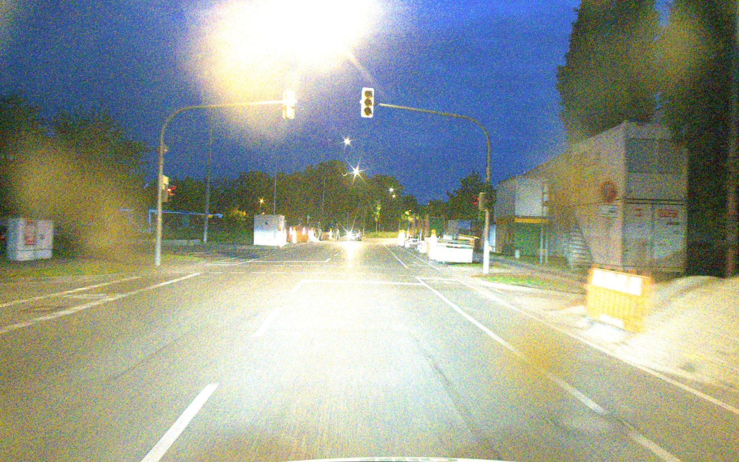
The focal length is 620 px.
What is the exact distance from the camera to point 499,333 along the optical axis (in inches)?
362

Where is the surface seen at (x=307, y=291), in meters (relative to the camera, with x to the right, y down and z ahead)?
(-1.57, 1.40, 14.32)

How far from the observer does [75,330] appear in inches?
350

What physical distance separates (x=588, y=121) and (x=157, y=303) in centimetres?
2761

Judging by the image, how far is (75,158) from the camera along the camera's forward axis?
97.8ft

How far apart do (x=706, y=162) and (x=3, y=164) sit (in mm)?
26329

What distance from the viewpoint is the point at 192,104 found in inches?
923

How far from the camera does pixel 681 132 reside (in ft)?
76.0

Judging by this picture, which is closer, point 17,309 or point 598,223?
point 17,309

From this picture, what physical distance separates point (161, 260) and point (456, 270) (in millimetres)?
11308

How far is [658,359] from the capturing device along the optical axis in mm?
7739

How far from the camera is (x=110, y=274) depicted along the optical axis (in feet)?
60.8

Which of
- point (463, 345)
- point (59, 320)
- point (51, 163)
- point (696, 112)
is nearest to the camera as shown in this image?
point (463, 345)

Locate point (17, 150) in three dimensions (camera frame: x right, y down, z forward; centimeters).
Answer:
(-1313, -268, 2281)

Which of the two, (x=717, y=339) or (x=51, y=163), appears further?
(x=51, y=163)

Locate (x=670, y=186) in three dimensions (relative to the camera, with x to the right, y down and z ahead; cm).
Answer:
(1115, -148, 2350)

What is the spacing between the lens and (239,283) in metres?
16.1

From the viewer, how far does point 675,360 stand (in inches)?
297

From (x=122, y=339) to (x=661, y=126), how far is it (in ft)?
70.3

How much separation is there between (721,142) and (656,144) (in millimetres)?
2145

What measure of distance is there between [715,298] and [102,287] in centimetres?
1314

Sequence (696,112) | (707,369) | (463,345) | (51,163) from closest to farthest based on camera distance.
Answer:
(707,369) → (463,345) → (696,112) → (51,163)

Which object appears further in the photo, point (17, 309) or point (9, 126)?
point (9, 126)
